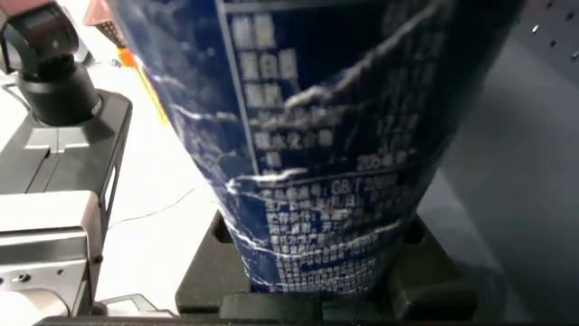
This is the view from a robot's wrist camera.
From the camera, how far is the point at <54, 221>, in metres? 0.327 metres from the camera.
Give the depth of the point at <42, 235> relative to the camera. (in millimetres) The point at <42, 235> sits about 321 millimetres away.
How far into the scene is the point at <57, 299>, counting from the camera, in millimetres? It's roughly 297 millimetres from the lens.
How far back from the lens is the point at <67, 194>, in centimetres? Its depth is about 35.0 centimetres.
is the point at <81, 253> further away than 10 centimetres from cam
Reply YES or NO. YES
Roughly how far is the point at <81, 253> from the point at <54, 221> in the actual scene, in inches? roughly 1.8 inches
